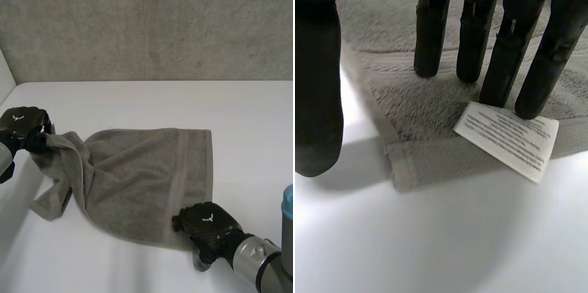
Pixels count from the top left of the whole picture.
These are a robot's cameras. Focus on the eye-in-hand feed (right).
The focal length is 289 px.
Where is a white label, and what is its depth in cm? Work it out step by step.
Pixel: (507, 139)
Endpoints: (459, 118), (550, 153)
Size in the image = √((550 − 459)² + (153 − 118)²) = 97 px
Physical size ≈ 5.1 cm
Depth = focal length × physical size / size in the image = 289 × 5.1 / 97 = 15.2 cm
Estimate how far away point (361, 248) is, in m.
0.102
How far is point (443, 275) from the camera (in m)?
0.101
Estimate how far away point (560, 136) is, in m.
0.160
